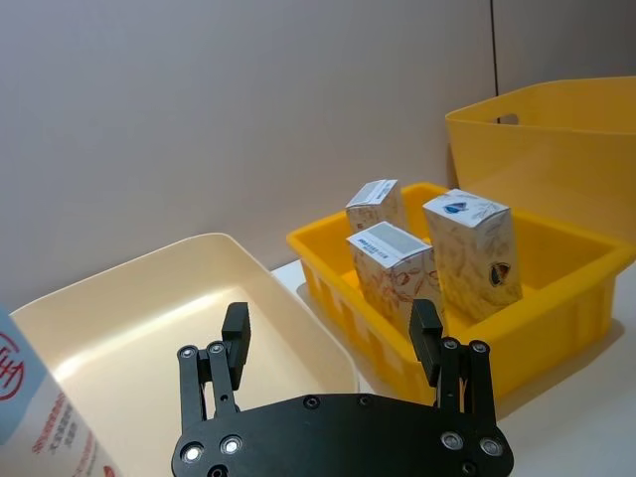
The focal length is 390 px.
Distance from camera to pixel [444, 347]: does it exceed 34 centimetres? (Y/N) N.
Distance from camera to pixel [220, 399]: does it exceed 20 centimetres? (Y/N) N.
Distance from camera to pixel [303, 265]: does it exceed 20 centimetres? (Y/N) Y.
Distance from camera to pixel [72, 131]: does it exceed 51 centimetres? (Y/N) N.
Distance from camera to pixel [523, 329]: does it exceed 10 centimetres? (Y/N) Y.
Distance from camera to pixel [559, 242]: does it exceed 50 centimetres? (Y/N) N.
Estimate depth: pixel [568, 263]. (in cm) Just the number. 29.7
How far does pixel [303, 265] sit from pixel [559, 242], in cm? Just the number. 22.7
